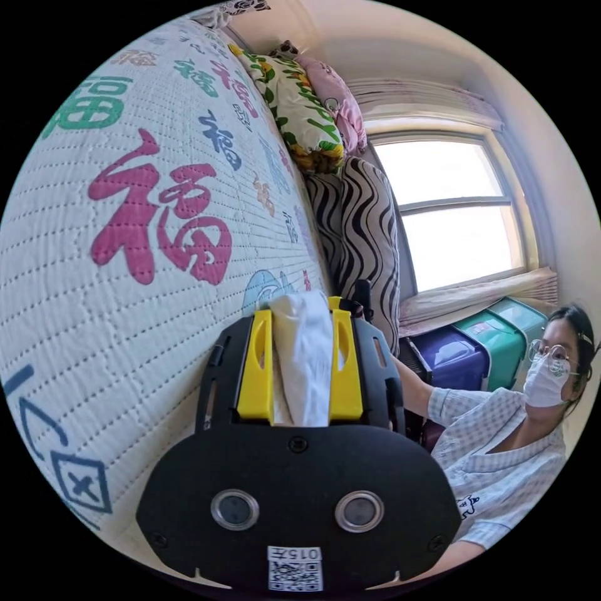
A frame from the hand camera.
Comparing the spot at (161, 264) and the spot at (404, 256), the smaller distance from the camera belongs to the spot at (161, 264).
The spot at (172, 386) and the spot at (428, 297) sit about 54 in from each other.
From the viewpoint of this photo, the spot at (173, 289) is 3 in away.
